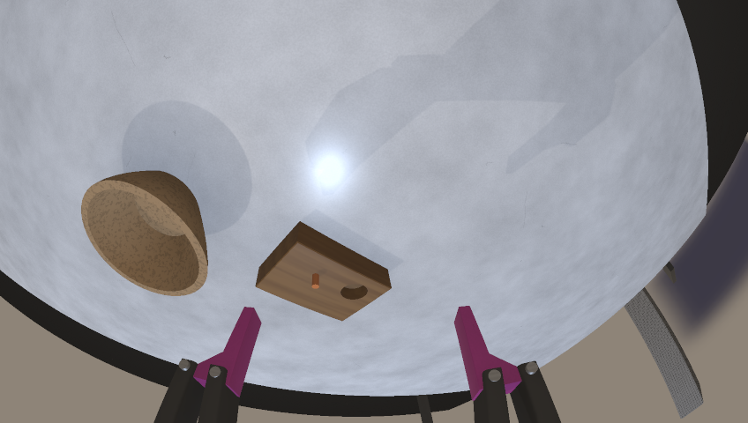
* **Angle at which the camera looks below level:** 51°
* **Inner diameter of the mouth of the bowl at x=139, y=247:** 7.2 centimetres
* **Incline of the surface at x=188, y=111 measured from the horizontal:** 0°
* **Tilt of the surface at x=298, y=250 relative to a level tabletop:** 0°
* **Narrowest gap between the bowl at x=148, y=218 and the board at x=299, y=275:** 3.7 centimetres
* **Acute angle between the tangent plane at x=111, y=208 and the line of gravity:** 26°
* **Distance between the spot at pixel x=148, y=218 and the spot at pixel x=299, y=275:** 10.4 centimetres
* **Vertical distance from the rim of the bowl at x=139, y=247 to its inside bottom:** 3.2 centimetres
